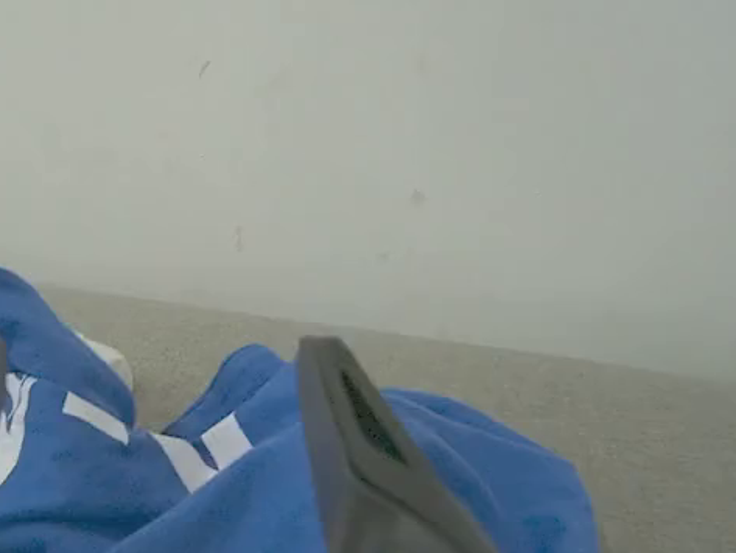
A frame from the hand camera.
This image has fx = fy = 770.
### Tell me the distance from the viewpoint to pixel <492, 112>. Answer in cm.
52.7 cm

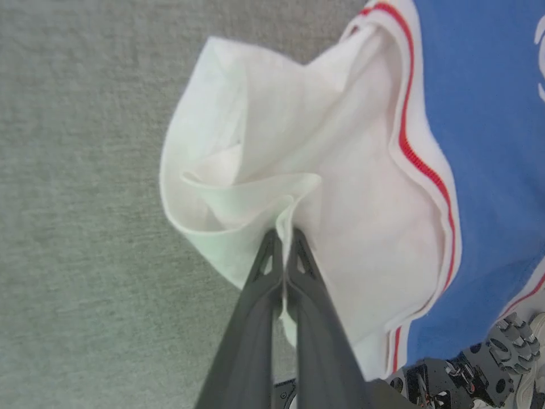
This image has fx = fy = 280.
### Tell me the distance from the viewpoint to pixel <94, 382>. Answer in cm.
10.3 cm

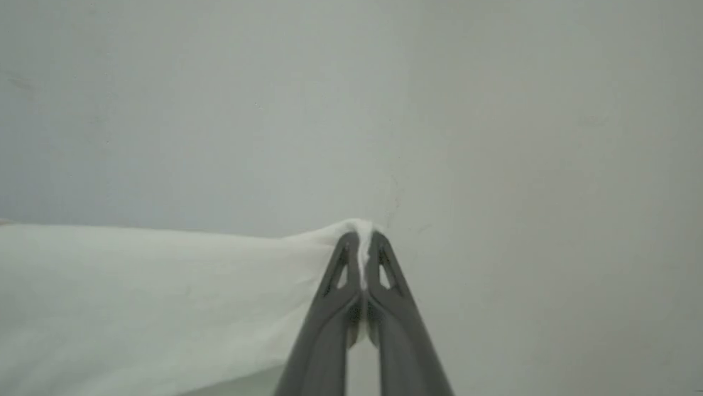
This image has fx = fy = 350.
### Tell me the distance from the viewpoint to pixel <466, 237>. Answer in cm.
29.0 cm

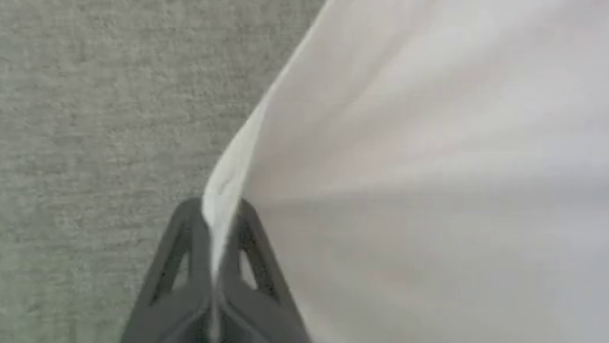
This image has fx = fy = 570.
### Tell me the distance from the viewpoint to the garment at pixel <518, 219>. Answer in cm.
13.1 cm

